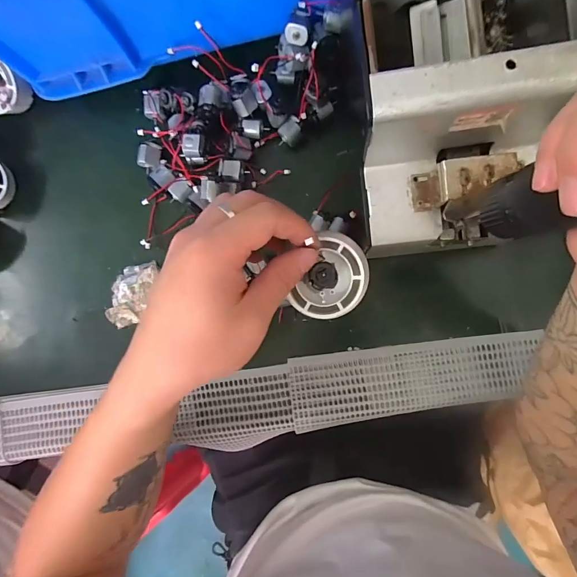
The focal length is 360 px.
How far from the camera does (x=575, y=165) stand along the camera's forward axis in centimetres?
12.1

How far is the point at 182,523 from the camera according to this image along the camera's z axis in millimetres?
1098

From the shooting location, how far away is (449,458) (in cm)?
65.4

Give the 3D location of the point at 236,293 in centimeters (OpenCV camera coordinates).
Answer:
(-2.8, 0.3, 19.9)

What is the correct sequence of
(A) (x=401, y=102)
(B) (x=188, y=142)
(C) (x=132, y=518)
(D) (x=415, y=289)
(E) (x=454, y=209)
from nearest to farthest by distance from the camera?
(A) (x=401, y=102), (E) (x=454, y=209), (C) (x=132, y=518), (B) (x=188, y=142), (D) (x=415, y=289)

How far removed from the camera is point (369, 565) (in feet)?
0.92

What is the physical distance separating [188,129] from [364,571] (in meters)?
0.39

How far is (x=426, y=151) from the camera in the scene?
24.2cm

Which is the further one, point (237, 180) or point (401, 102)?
point (237, 180)

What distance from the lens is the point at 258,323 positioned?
0.21 m

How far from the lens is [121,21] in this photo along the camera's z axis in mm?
285

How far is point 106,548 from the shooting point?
268 mm

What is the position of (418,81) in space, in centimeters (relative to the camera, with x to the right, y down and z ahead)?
(6.6, -10.4, 18.2)

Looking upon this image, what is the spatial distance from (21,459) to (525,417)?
1.528 feet

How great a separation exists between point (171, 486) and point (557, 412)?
0.97 m

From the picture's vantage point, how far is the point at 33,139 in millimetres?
359

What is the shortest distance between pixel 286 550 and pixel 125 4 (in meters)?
0.46

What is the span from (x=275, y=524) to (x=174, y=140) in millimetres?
380

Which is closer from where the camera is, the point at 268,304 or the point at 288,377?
the point at 268,304

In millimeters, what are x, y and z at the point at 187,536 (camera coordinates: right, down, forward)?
(-309, 763, 1098)

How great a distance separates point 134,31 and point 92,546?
393 millimetres

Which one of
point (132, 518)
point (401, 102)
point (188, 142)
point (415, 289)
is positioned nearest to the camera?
point (401, 102)

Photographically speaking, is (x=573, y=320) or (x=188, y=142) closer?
(x=573, y=320)
